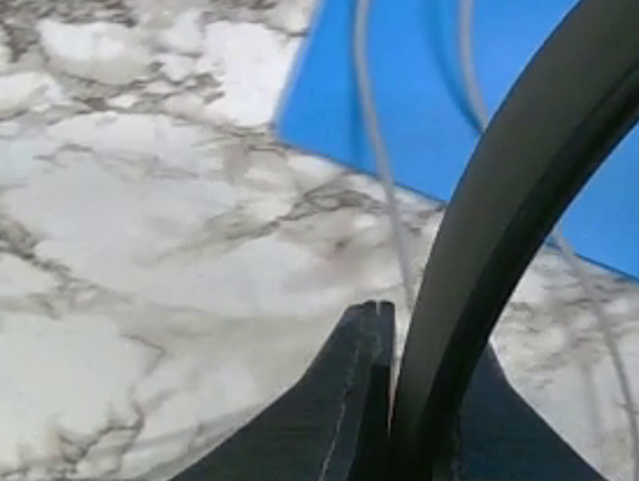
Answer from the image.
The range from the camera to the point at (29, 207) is 35cm.
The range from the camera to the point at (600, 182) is 41cm.
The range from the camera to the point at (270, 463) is 8cm.
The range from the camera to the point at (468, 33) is 39cm.
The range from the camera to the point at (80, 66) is 35cm.
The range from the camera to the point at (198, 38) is 36cm.
